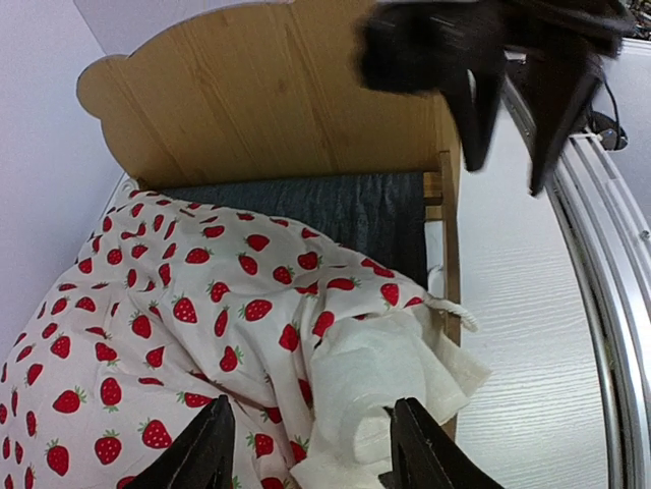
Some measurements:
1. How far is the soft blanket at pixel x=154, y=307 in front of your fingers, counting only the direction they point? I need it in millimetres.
122 millimetres forward.
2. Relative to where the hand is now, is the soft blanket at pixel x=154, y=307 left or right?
Pretty sure it's left.
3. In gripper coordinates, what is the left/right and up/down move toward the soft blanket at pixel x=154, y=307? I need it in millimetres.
You'd move 116 millimetres left and 54 millimetres down.
